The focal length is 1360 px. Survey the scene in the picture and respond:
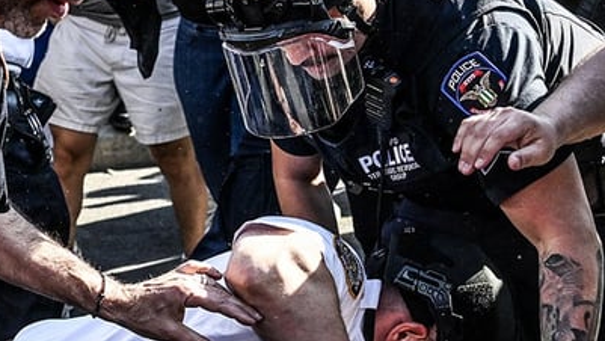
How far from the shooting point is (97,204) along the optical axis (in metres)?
6.33

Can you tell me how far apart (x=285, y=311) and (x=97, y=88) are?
2.74 m

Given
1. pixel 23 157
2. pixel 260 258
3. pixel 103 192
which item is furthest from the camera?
pixel 103 192

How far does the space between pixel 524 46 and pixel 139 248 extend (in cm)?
320

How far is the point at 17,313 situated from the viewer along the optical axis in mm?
3708

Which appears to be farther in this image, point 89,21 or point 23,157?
point 89,21

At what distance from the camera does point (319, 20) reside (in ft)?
9.16

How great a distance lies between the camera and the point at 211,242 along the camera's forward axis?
414cm

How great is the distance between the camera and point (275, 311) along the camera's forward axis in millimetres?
2603

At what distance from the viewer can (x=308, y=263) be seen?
2.69 m

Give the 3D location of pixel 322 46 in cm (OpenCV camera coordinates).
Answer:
(4, -26, 284)

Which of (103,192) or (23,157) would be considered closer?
(23,157)

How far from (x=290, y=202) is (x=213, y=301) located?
36.3 inches

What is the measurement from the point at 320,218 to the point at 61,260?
877 mm

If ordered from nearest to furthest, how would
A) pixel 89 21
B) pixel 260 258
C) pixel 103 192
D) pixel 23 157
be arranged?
pixel 260 258, pixel 23 157, pixel 89 21, pixel 103 192

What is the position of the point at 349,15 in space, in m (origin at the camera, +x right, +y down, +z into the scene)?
(0.10, -0.32, 2.85)

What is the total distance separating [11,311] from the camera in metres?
3.71

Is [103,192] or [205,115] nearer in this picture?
[205,115]

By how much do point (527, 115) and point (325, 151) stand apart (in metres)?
0.71

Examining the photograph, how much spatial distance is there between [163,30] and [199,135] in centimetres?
79

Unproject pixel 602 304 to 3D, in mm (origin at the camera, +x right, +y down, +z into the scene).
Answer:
(678, 301, 3046)

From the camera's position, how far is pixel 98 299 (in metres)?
2.63

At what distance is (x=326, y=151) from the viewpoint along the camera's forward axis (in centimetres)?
321
